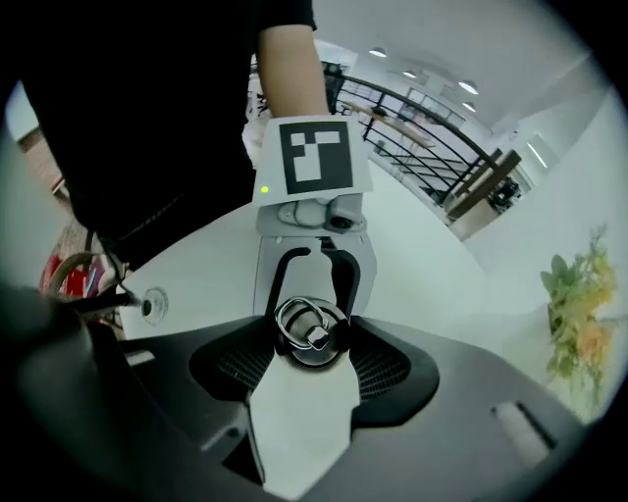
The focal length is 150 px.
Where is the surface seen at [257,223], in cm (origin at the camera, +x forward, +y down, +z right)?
(12.1, -2.0, -4.9)

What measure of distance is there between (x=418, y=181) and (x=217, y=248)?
8.260 ft

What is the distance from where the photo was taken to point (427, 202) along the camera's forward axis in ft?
5.48

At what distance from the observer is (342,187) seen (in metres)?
0.10

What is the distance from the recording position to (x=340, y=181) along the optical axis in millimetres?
98

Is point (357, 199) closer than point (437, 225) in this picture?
Yes

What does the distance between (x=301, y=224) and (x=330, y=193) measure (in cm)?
3.2

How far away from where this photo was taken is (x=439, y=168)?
1903 millimetres

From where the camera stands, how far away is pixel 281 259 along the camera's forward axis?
0.13m

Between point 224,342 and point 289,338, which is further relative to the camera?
point 289,338

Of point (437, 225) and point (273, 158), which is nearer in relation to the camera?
point (273, 158)

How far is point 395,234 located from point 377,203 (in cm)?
10.0

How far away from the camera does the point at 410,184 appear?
181.1 centimetres

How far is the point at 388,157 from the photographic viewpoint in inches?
77.09

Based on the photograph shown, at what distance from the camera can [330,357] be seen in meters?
0.08

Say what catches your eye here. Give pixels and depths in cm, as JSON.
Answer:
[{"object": "lid", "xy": [309, 337], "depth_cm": 7.4}]

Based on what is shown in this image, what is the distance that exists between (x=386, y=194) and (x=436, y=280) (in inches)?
10.42

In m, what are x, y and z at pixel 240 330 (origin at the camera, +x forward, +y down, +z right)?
(0.062, 0.041, -0.036)
